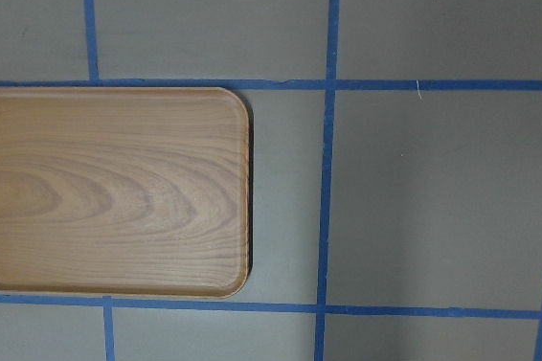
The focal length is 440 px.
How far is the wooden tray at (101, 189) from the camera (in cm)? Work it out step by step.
Real size ≈ 22.2 cm
Opposite edges: (103, 88), (103, 291)
Size in pixels = 291 - 88 = 203 px
Distance from the camera = focal length × real size / size in pixels = 440 × 22.2 / 203 = 48.1 cm
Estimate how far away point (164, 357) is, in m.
0.52
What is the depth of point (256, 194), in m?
0.47
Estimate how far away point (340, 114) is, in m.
0.45
